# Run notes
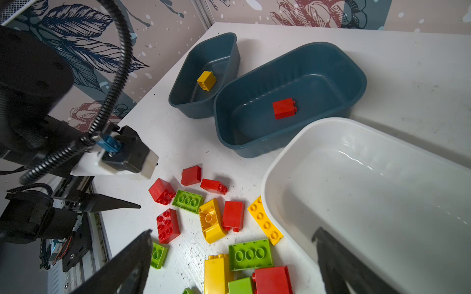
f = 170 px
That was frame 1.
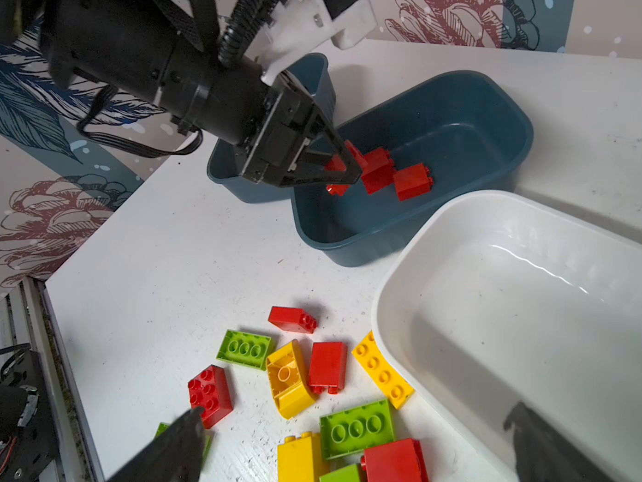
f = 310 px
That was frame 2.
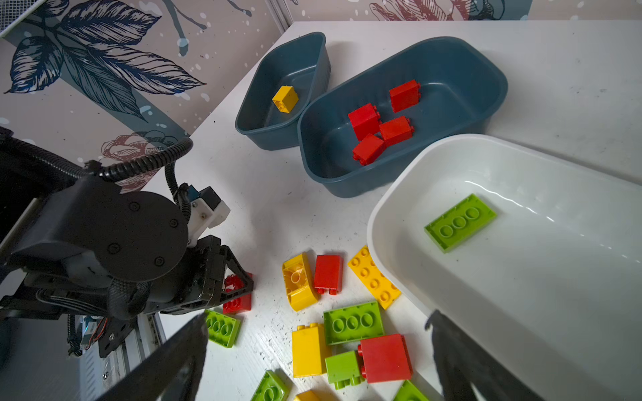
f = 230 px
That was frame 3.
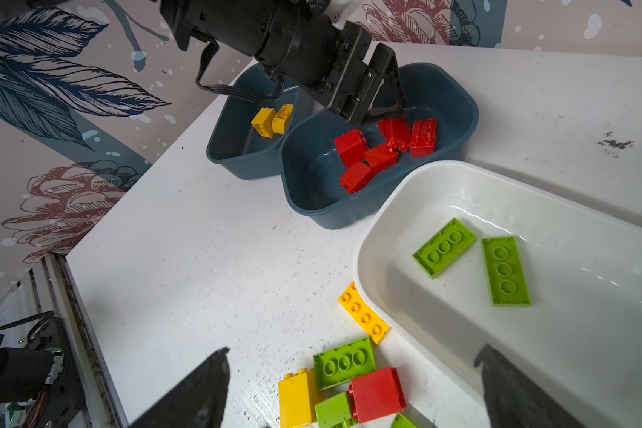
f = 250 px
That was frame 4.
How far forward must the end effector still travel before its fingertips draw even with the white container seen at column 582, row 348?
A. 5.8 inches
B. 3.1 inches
B
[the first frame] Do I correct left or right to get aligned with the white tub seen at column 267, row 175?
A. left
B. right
B
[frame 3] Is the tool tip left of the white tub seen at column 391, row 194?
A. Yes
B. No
A
